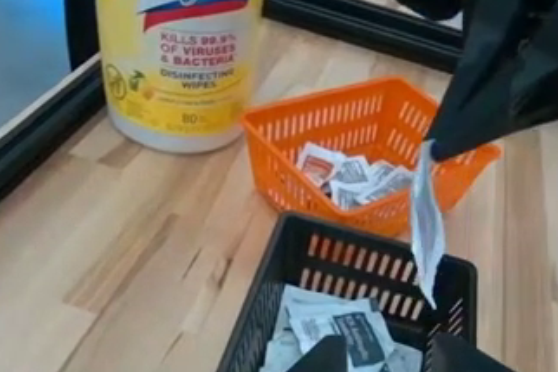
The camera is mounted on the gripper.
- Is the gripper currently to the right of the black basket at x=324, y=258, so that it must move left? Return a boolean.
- true
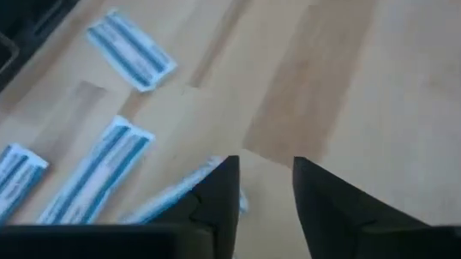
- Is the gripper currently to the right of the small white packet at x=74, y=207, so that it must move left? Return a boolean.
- true
